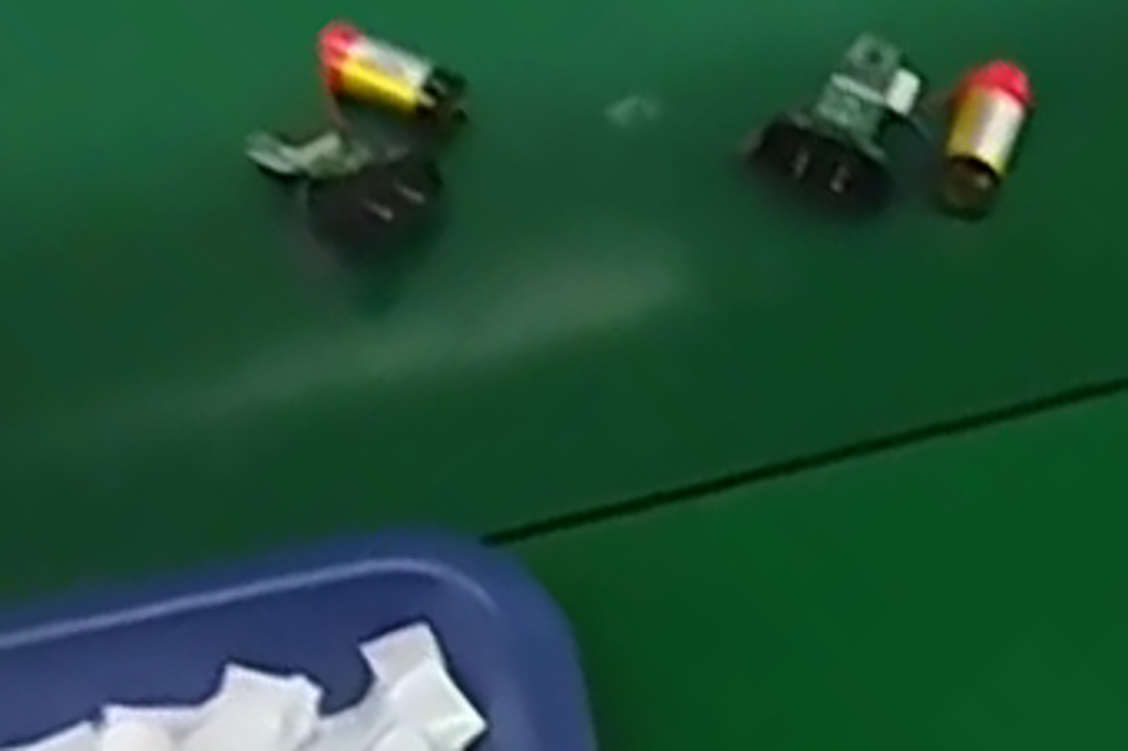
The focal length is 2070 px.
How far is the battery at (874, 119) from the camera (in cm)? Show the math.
Opposite edges: (755, 133), (1009, 175)
Physical span ≈ 6.4 cm
Span in the image = √((1009 − 755)² + (175 − 133)²) = 257 px
Depth = focal length × physical span / span in the image = 2070 × 6.4 / 257 = 51.5 cm
